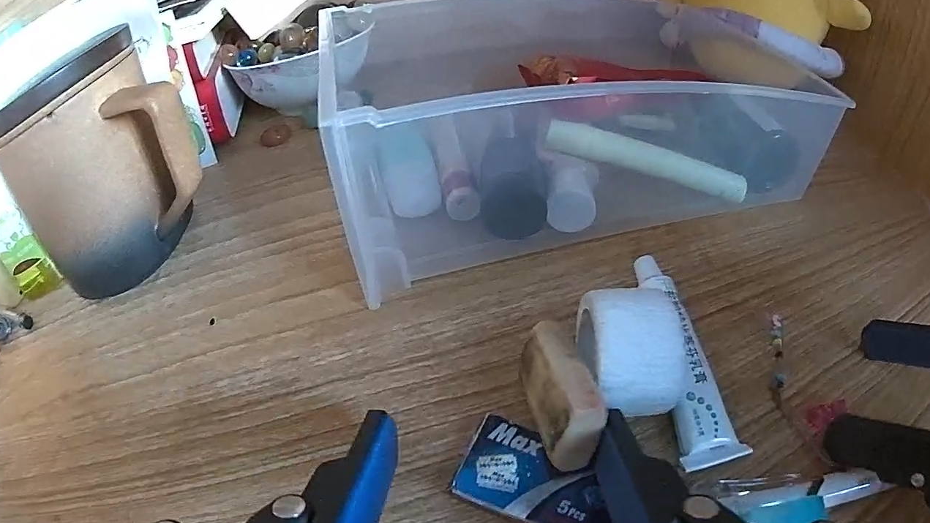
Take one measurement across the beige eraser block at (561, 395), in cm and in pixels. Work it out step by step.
True span ≈ 4.1 cm
Opposite edges: (533, 327), (589, 462)
Span in pixels = √((589 − 533)² + (462 − 327)²) = 146 px
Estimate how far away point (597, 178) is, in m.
0.159
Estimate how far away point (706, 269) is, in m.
0.183
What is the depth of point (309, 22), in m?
0.237
